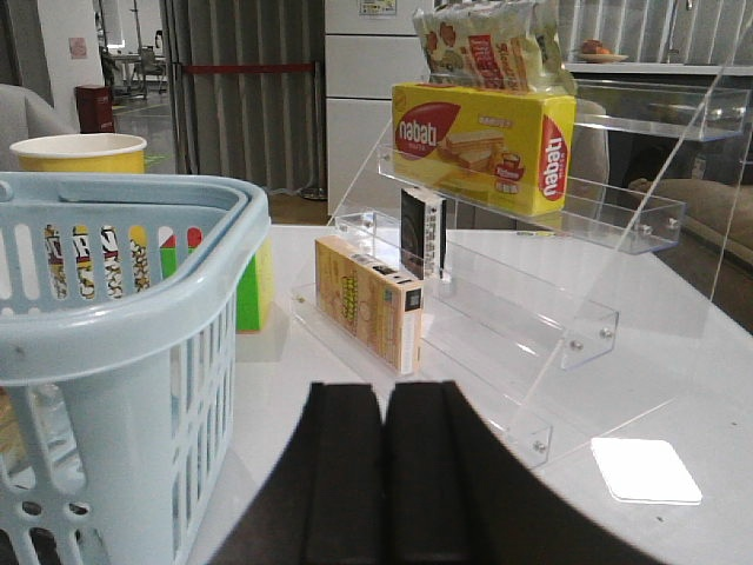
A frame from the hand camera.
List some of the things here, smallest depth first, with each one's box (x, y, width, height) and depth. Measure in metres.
1. plastic snack bag: [44, 224, 105, 75]; 0.395 m
2. light blue plastic basket: [0, 173, 269, 392]; 0.405 m
3. yellow nabati box: [393, 84, 182, 131]; 0.467 m
4. plastic snack bag: [413, 0, 162, 94]; 0.482 m
5. light brown box: [315, 235, 107, 139]; 0.501 m
6. yellow paper cup: [9, 133, 138, 40]; 0.527 m
7. green and yellow box: [160, 230, 114, 103]; 0.565 m

